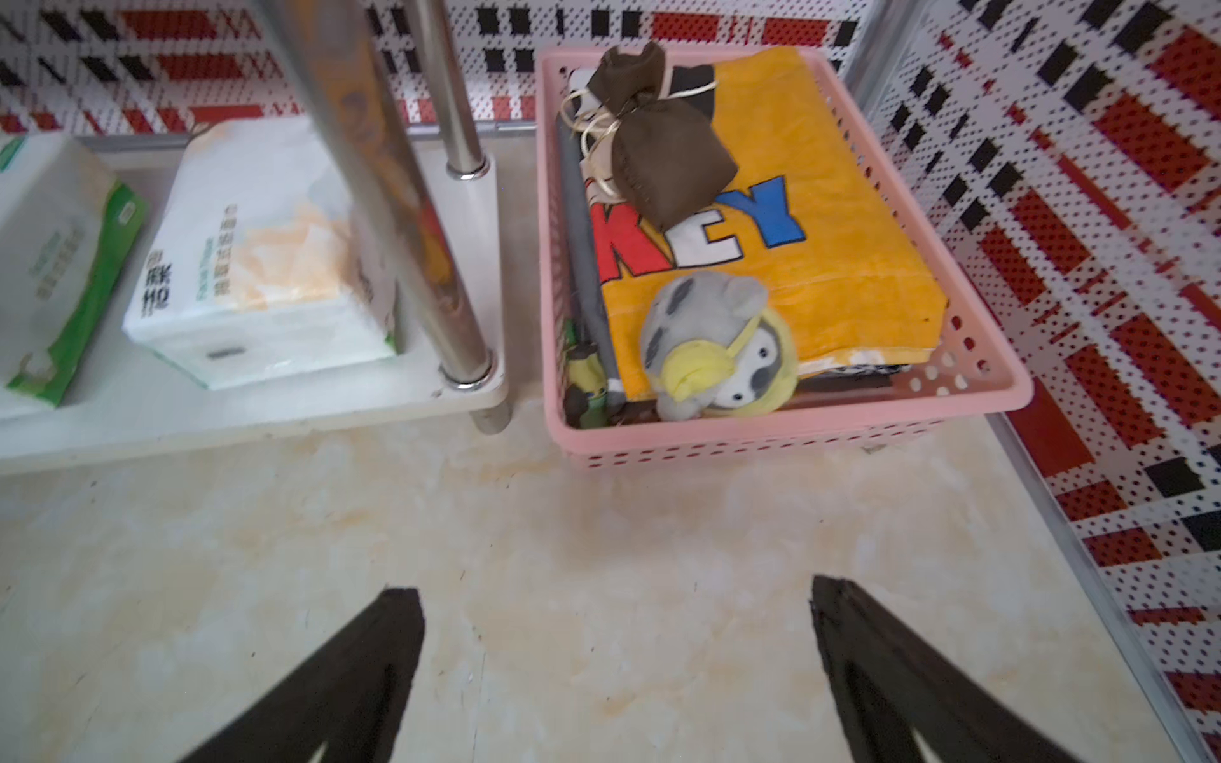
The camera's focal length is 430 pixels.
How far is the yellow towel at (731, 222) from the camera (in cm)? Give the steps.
Physical span ~ 20.1 cm
Edge pixels: (596, 243), (881, 200)
Apparent span = sqrt((881 - 596)**2 + (243 - 200)**2) = 288 px
Depth = focal length * physical span / apparent span = 430 * 20.1 / 288 = 30.0 cm
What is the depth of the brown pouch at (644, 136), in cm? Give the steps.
Physical span ~ 6.2 cm
Edge pixels: (611, 158), (692, 106)
Apparent span = sqrt((692 - 611)**2 + (158 - 106)**2) = 96 px
Depth = focal length * physical span / apparent span = 430 * 6.2 / 96 = 27.8 cm
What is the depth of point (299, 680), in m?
0.07
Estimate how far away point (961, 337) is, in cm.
26.4
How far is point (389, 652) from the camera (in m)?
0.09
